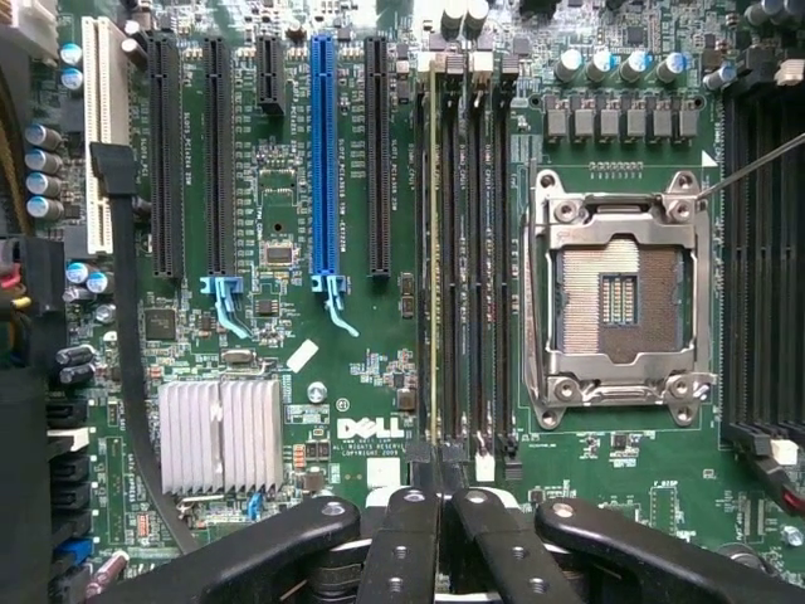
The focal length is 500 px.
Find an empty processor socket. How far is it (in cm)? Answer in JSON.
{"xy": [619, 296], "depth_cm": 19.6}
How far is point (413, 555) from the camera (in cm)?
8.4
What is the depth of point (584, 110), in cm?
19.0
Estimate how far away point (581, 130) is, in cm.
19.0
